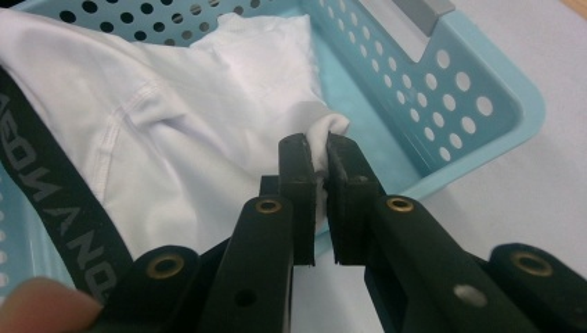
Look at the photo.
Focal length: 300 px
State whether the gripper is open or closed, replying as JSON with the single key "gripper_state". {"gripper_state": "closed"}
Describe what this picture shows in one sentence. A black two-jaw gripper pinches a piece of white fabric with a dark lettered band, lying in a light blue plastic basket with round holes.
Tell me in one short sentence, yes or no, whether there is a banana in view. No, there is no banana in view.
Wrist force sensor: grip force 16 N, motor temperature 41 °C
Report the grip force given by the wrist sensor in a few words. Grip force is 16 N.
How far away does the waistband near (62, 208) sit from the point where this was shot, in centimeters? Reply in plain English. Its depth is about 16.5 centimetres.
